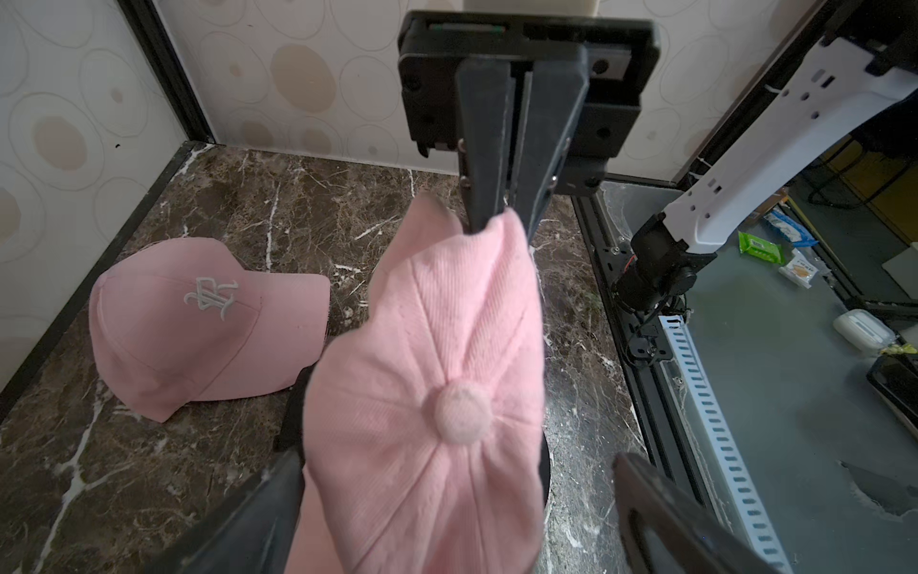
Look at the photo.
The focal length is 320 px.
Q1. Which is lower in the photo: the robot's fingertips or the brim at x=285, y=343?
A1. the robot's fingertips

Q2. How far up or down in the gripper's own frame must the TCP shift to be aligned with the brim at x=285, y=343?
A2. down by 0.136m

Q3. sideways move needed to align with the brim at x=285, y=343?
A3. left by 0.197m

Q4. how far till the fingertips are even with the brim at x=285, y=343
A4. 0.241m

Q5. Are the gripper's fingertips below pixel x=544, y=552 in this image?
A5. no

